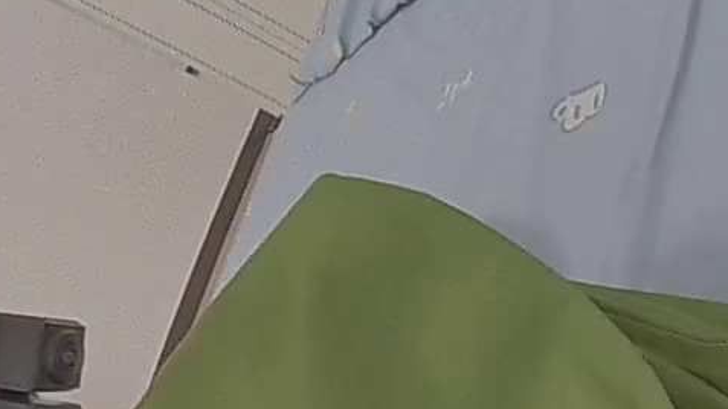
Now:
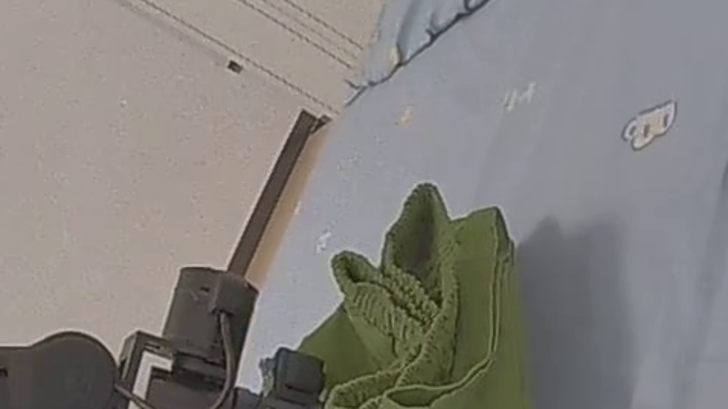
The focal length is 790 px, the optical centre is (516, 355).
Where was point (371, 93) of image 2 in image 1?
[317, 89]
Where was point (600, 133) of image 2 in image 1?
[533, 117]
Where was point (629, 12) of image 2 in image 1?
out of view
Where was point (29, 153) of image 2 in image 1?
out of view
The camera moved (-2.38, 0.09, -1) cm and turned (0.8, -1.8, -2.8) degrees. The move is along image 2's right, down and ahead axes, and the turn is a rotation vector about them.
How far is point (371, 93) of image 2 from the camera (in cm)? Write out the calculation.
Match in image 1: (317, 89)
Lens distortion: too large to triangulate
Depth ≈ 117.4 cm
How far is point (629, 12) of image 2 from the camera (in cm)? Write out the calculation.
Match in image 1: out of view, so can't triangulate
Depth ≈ 61.3 cm
